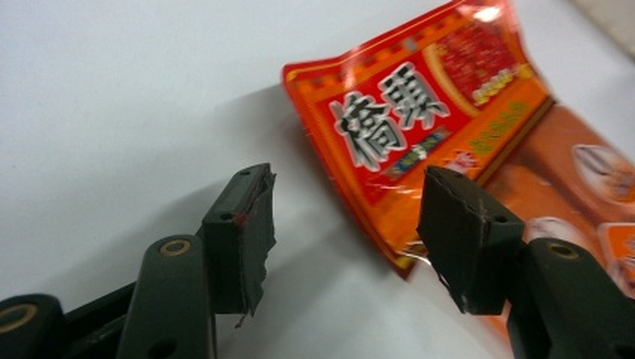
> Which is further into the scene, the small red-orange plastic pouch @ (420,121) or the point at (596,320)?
The small red-orange plastic pouch @ (420,121)
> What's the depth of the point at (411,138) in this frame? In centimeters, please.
14.6 centimeters
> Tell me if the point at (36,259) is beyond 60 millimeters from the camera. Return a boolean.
True
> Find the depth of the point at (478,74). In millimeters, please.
182 millimeters
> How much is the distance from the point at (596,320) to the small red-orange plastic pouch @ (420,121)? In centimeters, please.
11.4 centimeters
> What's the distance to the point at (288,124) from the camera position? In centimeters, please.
14.1 centimeters
